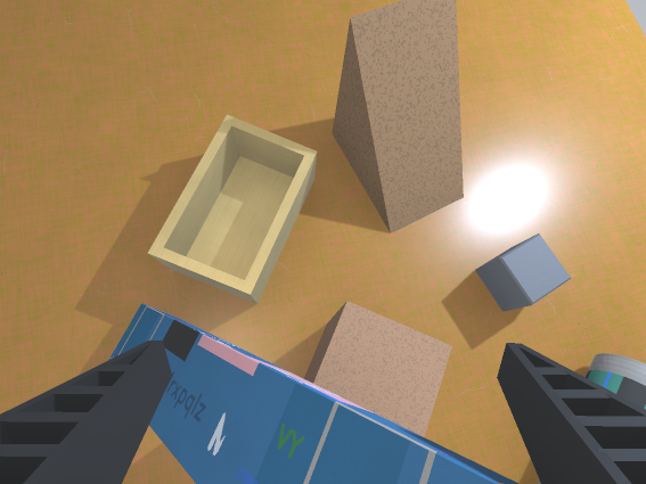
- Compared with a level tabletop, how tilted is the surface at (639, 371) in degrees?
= 33
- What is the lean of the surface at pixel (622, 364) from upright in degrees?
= 34
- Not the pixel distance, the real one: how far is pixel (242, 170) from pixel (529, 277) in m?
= 0.243
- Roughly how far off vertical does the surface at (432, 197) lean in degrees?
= 42
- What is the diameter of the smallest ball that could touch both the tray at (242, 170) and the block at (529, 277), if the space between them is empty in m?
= 0.156
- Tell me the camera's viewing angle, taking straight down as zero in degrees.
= 18
